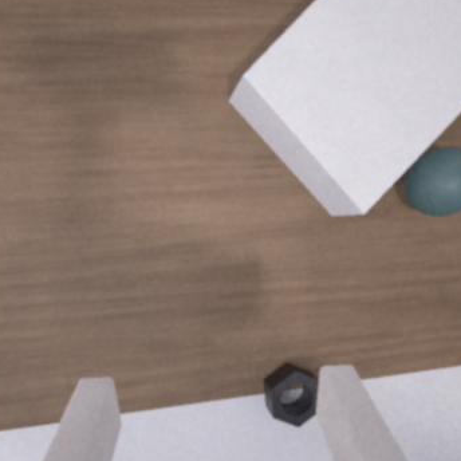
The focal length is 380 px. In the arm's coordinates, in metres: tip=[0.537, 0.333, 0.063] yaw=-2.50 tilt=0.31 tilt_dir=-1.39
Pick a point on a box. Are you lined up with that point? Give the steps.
Box: pixel (393, 64)
Where the gripper would land: (190, 320)
Gap right in the image ≈ 0.104 m
Gap up in the image ≈ 0.133 m
Image right, in the arm's axes = (cos(yaw), sin(yaw)) = (cos(-2.50), sin(-2.50)) = (-0.801, -0.598)
Image up, in the arm's axes = (-sin(yaw), cos(yaw)) = (0.598, -0.801)
Move = gap right · image right + gap up · image up = 0.104 · (-0.801, -0.598) + 0.133 · (0.598, -0.801) = (-0.004, -0.169) m
Target = tip + move = (0.537, 0.333) + (-0.004, -0.169) = (0.533, 0.164) m
Length of the move = √((-0.004)² + (-0.169)²) = 0.169 m
Lined up (within 0.02 m)? 0.169 ≥ 0.02, so no
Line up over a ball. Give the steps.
Ball: pixel (442, 181)
Where the gripper would land: (190, 320)
Gap right in the image ≈ 0.138 m
Gap up in the image ≈ 0.076 m
Image right, in the arm's axes = (cos(yaw), sin(yaw)) = (cos(-2.50), sin(-2.50)) = (-0.801, -0.598)
Image up, in the arm's axes = (-sin(yaw), cos(yaw)) = (0.598, -0.801)
Move = gap right · image right + gap up · image up = 0.138 · (-0.801, -0.598) + 0.076 · (0.598, -0.801) = (-0.065, -0.143) m
Target = tip + move = (0.537, 0.333) + (-0.065, -0.143) = (0.472, 0.190) m
Length of the move = √((-0.065)² + (-0.143)²) = 0.157 m
Lined up before moving (within 0.02 m)? 0.157 ≥ 0.02, so no
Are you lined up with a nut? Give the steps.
Nut: pixel (298, 406)
Where the gripper would land: (190, 320)
Gap right in the image ≈ 0.065 m
Gap up in the image ≈ -0.060 m
Image right, in the arm's axes = (cos(yaw), sin(yaw)) = (cos(-2.50), sin(-2.50)) = (-0.801, -0.598)
Image up, in the arm's axes = (-sin(yaw), cos(yaw)) = (0.598, -0.801)
Move = gap right · image right + gap up · image up = 0.065 · (-0.801, -0.598) + (-0.060) · (0.598, -0.801) = (-0.088, 0.009) m
Target = tip + move = (0.537, 0.333) + (-0.088, 0.009) = (0.449, 0.342) m
Length of the move = √((-0.088)² + 0.009²) = 0.088 m
Lined up (within 0.02 m)? 0.088 ≥ 0.02, so no
